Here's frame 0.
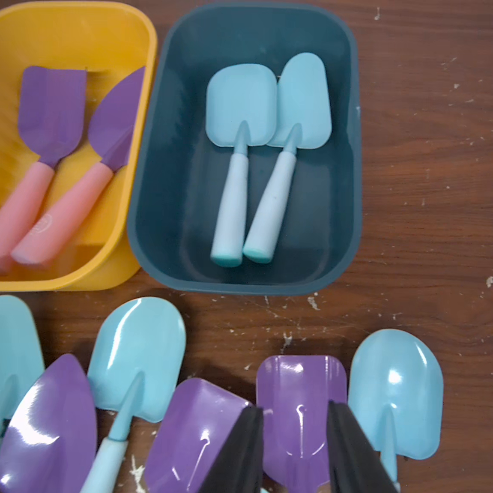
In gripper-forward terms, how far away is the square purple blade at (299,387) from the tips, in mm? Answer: ~99 millimetres
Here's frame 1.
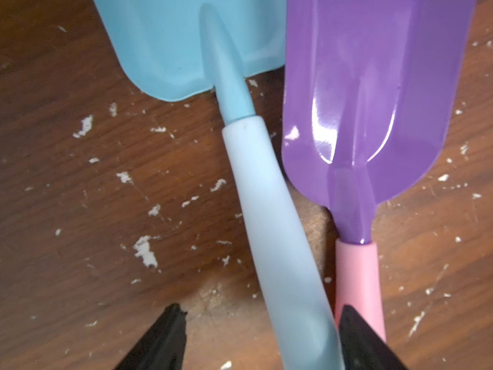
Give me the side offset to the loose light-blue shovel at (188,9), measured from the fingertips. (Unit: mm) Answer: Left 28 millimetres
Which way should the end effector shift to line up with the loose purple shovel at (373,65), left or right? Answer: Right
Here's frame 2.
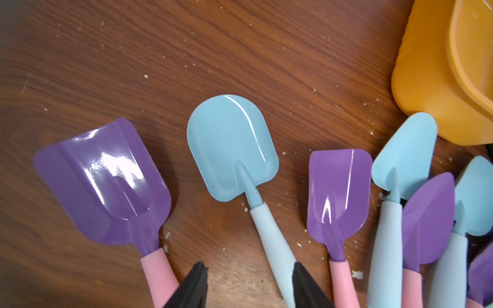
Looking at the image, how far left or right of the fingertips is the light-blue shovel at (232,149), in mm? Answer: Left 13 millimetres
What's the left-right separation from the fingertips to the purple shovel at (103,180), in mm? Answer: Left 112 millimetres
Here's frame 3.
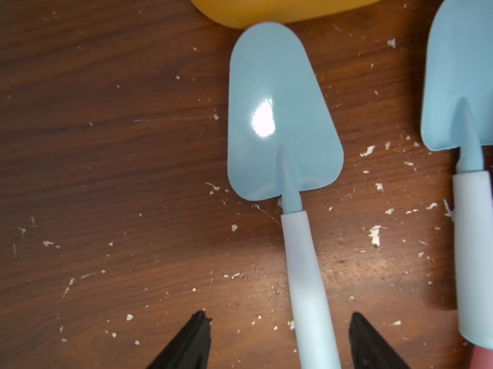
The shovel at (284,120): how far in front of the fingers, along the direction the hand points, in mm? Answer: ~75 millimetres
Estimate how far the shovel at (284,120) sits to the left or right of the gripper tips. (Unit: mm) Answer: Right 6 millimetres
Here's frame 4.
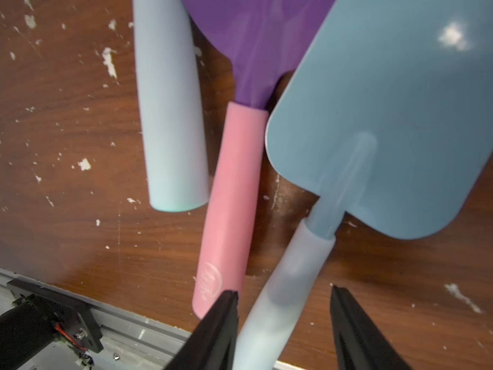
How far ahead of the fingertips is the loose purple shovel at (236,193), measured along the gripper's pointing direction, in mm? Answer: ~23 millimetres
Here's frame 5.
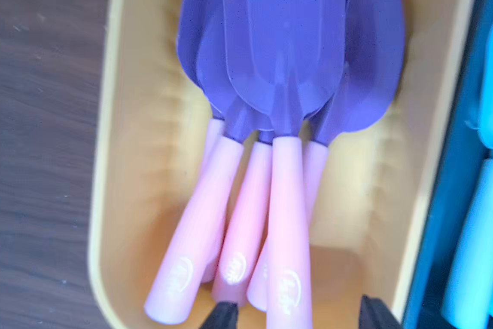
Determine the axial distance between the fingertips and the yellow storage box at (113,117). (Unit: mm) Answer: ~79 millimetres
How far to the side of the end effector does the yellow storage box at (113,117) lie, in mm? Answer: Left 95 millimetres
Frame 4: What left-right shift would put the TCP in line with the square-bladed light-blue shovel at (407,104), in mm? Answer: Right 42 millimetres
